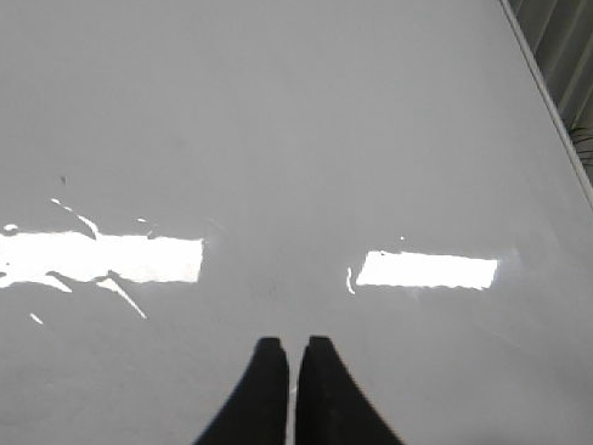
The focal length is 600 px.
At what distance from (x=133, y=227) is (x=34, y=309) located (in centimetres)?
5.9

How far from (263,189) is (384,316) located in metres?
0.108

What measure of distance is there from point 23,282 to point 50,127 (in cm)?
7.7

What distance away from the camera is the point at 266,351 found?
0.108 metres

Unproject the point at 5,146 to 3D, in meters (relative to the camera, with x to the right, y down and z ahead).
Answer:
(-0.129, -0.034, 0.268)

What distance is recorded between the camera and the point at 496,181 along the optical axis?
525 millimetres

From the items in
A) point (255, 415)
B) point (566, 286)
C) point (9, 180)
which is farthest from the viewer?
point (566, 286)

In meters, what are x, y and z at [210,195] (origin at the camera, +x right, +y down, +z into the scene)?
(-0.046, -0.015, 0.324)

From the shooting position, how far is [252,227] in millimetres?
332

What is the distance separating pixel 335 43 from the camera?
455 mm

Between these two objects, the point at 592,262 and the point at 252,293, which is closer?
the point at 252,293

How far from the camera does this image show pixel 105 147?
296 millimetres

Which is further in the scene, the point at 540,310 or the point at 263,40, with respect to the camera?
the point at 540,310

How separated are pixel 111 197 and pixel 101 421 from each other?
4.00 inches

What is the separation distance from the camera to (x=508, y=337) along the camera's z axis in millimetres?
436

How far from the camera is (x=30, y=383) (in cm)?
24.0

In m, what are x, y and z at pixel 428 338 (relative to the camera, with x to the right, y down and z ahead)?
(0.084, 0.074, 0.383)

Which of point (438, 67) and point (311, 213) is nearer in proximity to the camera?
point (311, 213)

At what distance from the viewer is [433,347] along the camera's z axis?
1.254 ft

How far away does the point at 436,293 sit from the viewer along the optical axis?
40.6 cm

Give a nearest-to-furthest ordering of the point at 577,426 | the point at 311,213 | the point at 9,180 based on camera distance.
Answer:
1. the point at 9,180
2. the point at 311,213
3. the point at 577,426

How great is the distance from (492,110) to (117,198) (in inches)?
16.36

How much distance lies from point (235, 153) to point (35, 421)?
17.2cm
